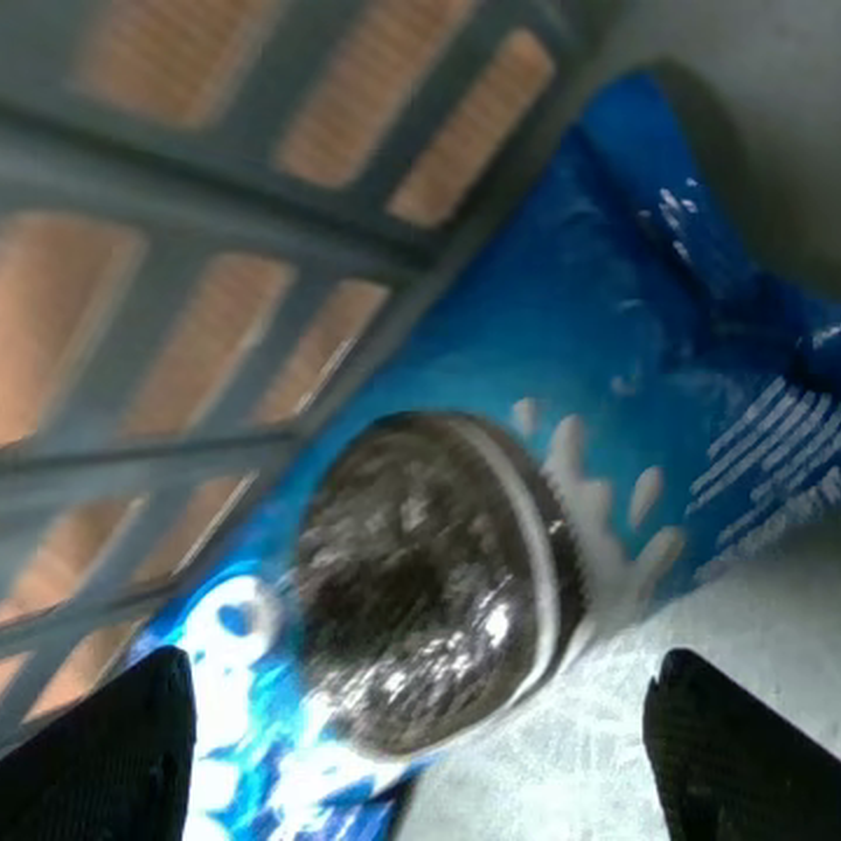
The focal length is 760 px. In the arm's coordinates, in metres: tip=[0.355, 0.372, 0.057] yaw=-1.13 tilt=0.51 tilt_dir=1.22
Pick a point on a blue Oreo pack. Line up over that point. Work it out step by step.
Blue Oreo pack: at (716, 405)
Going straight down, the gripper lands at: (429, 671)
Gap right in the picture ≈ 0.034 m
Gap up in the picture ≈ 0.037 m
Picture right, in the arm's axes = (cos(yaw), sin(yaw)) = (cos(-1.13), sin(-1.13)) = (0.427, -0.904)
Picture up, in the arm's axes = (-sin(yaw), cos(yaw)) = (0.904, 0.427)
Move = gap right × picture right + gap up × picture up = 0.034 × (0.427, -0.904) + 0.037 × (0.904, 0.427) = (0.048, -0.015) m
Target = tip + move = (0.355, 0.372) + (0.048, -0.015) = (0.403, 0.357) m
Length of the move = √(0.048² + (-0.015)²) = 0.050 m
Lined up before moving (within 0.02 m)? 0.050 ≥ 0.02, so no
